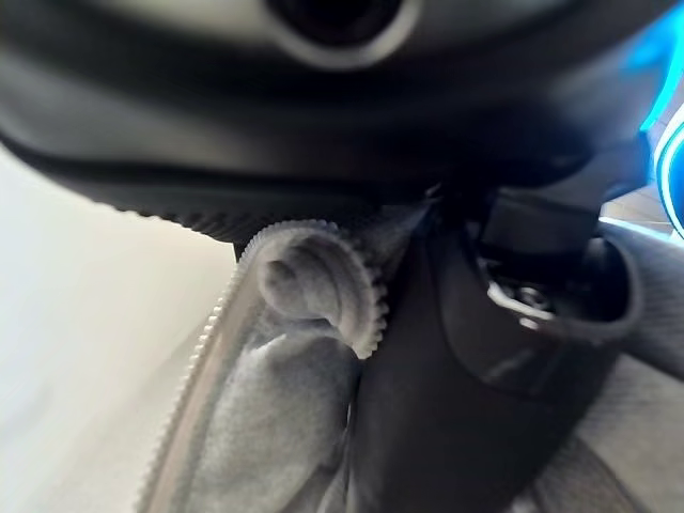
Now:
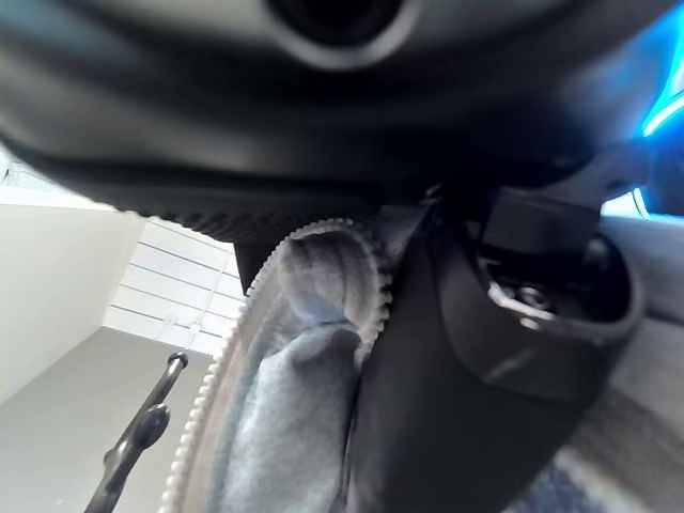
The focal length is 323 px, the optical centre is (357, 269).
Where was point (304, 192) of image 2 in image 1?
on the gripper
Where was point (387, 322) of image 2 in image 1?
on the gripper
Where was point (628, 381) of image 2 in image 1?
moved
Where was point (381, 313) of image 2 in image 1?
moved
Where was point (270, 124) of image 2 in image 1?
on the gripper
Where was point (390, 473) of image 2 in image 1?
on the gripper
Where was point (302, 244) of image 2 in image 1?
moved
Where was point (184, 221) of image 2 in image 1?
on the gripper
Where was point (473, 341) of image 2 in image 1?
on the gripper
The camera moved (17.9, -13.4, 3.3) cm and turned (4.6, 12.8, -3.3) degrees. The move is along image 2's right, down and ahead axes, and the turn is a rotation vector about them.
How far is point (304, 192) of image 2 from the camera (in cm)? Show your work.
Same point in image 1: it moves with the camera, so can't triangulate
Depth ≈ 6.4 cm
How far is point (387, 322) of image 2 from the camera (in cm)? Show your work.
Same point in image 1: it moves with the camera, so can't triangulate
Depth ≈ 7.7 cm
